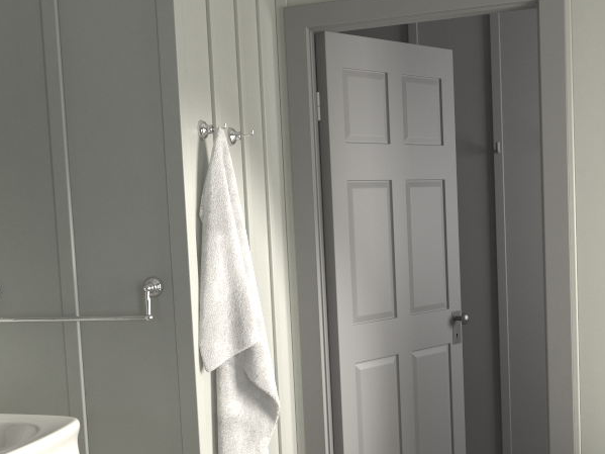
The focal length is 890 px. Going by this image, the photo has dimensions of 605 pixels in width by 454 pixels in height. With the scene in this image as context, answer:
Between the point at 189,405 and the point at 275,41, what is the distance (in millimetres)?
1554

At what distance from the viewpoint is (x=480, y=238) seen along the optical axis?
4.60 metres

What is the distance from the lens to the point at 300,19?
3446 mm

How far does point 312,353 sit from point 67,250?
1.21 metres

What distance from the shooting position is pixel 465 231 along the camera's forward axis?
461 centimetres

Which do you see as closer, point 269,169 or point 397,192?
point 269,169

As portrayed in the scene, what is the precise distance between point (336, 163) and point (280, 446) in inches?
43.6

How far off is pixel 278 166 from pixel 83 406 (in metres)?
1.26

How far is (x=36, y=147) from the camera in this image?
2.63m

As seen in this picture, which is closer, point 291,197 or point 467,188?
point 291,197

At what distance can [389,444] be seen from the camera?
369 centimetres

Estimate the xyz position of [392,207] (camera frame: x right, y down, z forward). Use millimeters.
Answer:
(372, -77, 3745)

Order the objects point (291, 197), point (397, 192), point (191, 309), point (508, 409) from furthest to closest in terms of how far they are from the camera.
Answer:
1. point (508, 409)
2. point (397, 192)
3. point (291, 197)
4. point (191, 309)

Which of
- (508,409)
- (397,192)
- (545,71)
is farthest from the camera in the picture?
(508,409)

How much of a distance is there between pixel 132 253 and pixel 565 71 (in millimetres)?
1655

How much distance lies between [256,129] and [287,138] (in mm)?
316

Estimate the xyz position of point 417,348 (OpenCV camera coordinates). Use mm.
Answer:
(494, 522, 3837)

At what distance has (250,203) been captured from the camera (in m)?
3.05

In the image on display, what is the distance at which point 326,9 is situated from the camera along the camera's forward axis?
3419 mm

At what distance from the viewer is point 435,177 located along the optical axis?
156 inches

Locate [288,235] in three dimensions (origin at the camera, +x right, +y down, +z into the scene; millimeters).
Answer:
(-56, 33, 3489)

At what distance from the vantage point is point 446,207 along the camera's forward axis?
13.1 feet
